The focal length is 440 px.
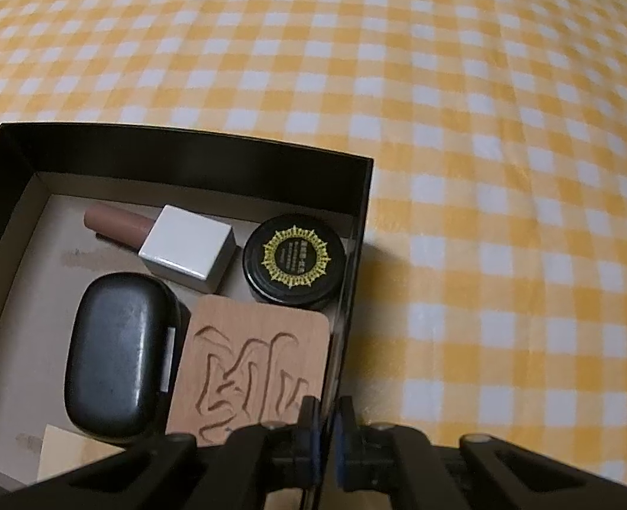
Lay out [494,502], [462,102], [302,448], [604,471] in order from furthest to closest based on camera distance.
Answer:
[462,102] → [604,471] → [302,448] → [494,502]

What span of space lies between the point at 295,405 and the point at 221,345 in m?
0.04

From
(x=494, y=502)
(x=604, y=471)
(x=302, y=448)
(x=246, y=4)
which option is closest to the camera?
(x=494, y=502)

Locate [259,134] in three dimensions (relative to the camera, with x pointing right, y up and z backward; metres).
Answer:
(-0.034, 0.076, -0.268)

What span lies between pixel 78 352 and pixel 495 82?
0.32m

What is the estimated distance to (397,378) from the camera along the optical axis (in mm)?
206

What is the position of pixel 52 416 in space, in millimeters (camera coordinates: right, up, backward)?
(-139, -81, -192)

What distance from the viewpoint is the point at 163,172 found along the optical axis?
0.707 ft

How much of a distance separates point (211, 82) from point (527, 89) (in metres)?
0.23

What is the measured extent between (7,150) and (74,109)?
0.327ft

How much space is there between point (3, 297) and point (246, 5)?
29.4cm

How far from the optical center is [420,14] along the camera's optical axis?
12.85 inches

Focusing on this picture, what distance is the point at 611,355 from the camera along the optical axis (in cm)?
20.9

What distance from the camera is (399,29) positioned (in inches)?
12.44

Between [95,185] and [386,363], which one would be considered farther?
[95,185]

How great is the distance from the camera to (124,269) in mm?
226

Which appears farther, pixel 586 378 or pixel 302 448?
pixel 586 378

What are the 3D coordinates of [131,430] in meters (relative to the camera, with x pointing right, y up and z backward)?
(-0.079, -0.074, -0.167)

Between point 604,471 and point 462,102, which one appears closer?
point 604,471

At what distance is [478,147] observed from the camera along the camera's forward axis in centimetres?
26.5

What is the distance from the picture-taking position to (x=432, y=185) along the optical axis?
0.825 feet

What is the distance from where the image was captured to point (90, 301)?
0.19 meters

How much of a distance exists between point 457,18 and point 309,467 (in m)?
0.37
